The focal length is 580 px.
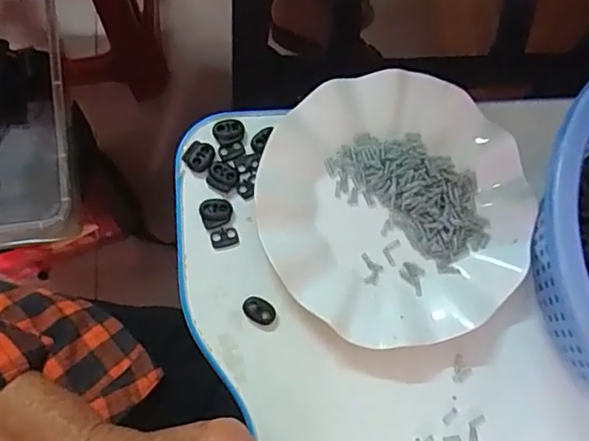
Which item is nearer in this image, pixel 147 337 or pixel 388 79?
pixel 388 79

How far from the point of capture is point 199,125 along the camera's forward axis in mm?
409

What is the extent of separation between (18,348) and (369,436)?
21.7 centimetres

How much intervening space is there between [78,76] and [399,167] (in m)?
0.779

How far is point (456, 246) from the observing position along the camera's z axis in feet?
1.293

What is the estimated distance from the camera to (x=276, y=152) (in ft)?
1.301

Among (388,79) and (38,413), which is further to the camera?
(388,79)

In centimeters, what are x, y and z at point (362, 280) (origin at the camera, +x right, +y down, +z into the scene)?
(4.5, 3.9, 38.4)

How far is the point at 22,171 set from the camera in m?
0.698

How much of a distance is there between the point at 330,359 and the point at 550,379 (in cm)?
14.6

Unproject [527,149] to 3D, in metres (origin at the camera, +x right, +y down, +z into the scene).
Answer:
(0.178, -0.054, 0.445)

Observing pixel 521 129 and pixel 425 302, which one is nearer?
pixel 425 302

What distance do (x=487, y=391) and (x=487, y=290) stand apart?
0.066 metres

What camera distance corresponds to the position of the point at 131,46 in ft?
3.142

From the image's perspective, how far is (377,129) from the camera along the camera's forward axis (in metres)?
0.415

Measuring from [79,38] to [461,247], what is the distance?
0.976 metres

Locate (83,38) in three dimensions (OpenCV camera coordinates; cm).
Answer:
(-41.0, -35.4, 113.2)

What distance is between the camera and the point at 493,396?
378 mm

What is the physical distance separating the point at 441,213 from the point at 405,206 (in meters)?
0.024

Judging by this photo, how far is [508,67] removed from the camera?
60.3 centimetres

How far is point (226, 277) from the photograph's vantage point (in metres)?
0.382

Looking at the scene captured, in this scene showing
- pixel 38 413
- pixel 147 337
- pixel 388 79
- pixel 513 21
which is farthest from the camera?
pixel 513 21

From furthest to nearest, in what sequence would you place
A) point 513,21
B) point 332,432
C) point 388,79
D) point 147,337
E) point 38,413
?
point 513,21, point 147,337, point 388,79, point 332,432, point 38,413
